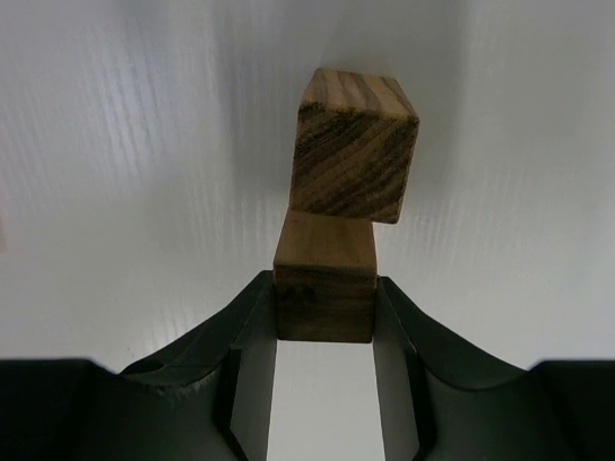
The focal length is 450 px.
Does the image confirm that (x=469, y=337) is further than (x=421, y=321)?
Yes

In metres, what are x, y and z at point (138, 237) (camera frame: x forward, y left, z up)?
(0.194, 0.072, -0.003)

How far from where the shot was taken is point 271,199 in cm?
18.1

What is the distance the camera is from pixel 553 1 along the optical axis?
13.9cm

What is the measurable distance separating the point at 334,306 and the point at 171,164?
0.09m

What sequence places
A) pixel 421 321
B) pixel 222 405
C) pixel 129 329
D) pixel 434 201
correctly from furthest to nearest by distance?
1. pixel 129 329
2. pixel 434 201
3. pixel 421 321
4. pixel 222 405

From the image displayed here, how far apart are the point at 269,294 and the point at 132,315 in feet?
0.39

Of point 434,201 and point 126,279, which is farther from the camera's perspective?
point 126,279

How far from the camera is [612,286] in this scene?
18.7 cm

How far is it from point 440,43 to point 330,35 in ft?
0.12

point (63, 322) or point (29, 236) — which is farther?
point (63, 322)

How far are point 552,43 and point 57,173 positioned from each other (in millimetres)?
192

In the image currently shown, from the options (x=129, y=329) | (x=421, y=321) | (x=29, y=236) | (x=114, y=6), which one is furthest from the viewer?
(x=129, y=329)

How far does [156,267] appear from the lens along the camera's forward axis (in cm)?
20.1

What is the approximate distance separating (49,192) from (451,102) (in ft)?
0.54

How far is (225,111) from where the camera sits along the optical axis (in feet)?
0.54

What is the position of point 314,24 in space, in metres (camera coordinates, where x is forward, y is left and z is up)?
(0.149, -0.003, 0.070)

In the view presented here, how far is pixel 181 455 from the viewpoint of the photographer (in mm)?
59

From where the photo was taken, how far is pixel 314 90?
11.8cm

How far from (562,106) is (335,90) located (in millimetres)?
91

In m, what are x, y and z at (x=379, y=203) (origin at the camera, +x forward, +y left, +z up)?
(0.115, -0.019, 0.007)

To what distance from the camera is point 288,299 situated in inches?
5.24

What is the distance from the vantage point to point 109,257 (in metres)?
0.20
